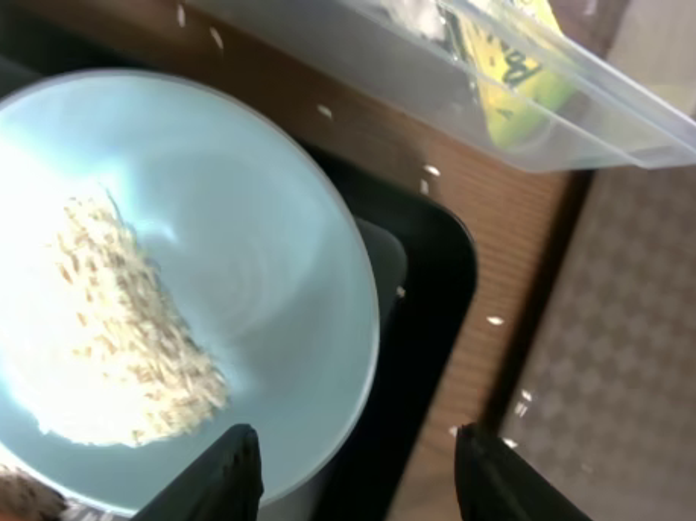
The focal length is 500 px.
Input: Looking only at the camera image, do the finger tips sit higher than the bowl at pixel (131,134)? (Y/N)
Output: N
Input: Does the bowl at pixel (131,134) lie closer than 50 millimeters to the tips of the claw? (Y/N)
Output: N
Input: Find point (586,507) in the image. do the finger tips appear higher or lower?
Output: higher
